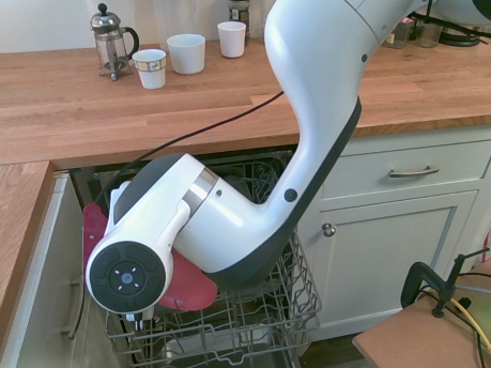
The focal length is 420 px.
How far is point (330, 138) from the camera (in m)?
0.41
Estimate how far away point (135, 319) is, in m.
0.54
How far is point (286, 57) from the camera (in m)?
0.38
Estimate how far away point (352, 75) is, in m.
0.38
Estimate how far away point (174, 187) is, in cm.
43.4
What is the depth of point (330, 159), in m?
0.42
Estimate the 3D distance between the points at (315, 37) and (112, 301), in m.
0.30
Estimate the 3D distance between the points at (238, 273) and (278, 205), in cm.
8.6
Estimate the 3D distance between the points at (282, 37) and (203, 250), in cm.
22.9
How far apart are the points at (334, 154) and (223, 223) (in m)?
0.14
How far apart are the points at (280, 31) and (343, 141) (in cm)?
12.1
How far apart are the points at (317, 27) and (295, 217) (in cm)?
19.0
